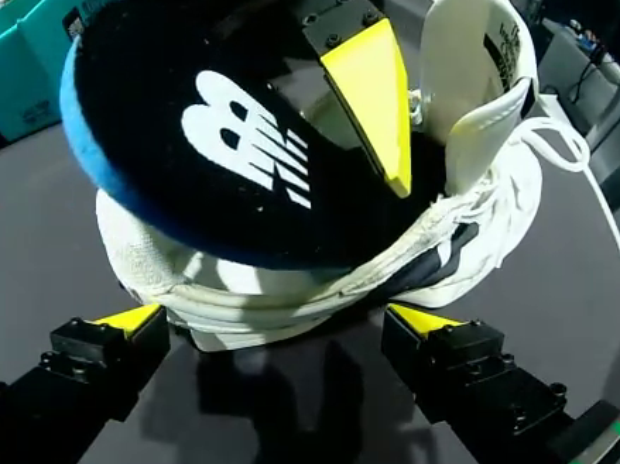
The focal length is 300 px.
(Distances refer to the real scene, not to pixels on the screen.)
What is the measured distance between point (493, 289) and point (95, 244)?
1.029 feet

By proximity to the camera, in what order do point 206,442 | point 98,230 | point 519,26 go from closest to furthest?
point 519,26 → point 206,442 → point 98,230

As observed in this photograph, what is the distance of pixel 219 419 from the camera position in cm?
15.5

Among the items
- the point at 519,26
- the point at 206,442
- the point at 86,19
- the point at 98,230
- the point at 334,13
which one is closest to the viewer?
the point at 519,26

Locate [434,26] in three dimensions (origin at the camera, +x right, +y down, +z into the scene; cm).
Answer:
(4.7, -7.4, 8.3)

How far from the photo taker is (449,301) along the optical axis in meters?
0.185

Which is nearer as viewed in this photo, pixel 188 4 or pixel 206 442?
pixel 188 4

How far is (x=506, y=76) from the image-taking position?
0.071 meters

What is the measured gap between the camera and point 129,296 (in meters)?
0.181

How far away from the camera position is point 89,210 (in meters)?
0.204

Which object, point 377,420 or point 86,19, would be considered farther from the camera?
point 86,19

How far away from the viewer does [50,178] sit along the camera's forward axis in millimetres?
214

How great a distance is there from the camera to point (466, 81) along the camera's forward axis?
0.094 meters

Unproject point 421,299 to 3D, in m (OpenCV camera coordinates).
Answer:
(0.072, 0.044, 0.180)

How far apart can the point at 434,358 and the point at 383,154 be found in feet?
0.197

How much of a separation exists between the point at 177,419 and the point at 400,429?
14.2cm

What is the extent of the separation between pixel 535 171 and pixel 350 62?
0.189 m

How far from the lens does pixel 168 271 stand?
3.71 inches

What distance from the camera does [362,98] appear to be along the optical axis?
71mm

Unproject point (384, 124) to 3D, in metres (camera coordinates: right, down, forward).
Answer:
(0.019, -0.026, 0.068)

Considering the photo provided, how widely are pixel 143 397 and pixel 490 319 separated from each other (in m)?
0.250

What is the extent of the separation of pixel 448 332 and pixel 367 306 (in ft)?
0.373
